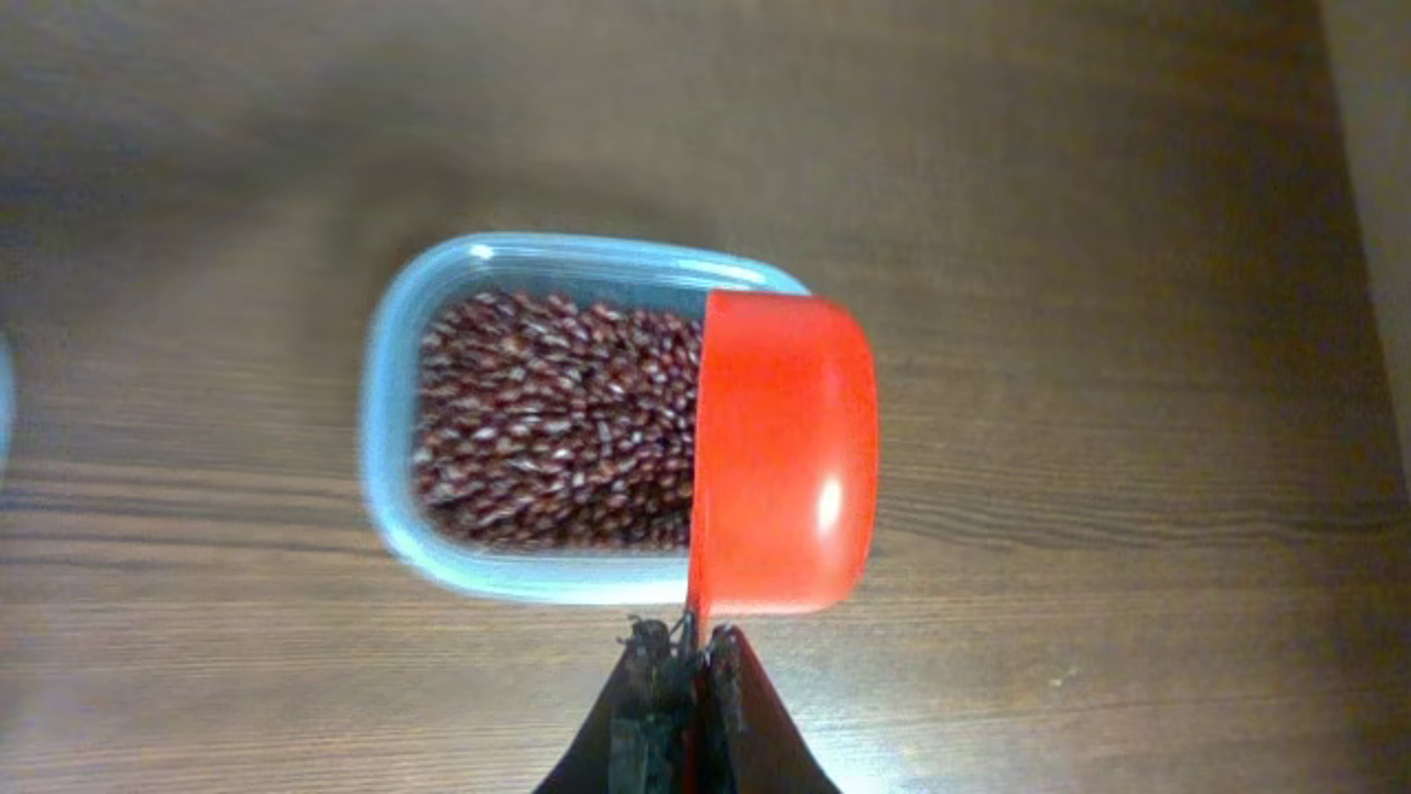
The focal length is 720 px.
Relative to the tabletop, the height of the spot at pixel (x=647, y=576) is 75 millimetres.
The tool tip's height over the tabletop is 211 millimetres.
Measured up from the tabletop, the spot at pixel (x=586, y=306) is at 48 millimetres.
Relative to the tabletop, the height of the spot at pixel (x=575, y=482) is 49 millimetres.
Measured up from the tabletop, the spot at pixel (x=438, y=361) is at 55 millimetres.
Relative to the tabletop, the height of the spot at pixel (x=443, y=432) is 55 millimetres.
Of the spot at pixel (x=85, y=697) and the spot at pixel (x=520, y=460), the spot at pixel (x=85, y=697) is lower.
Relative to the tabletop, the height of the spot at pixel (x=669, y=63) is 0 millimetres.
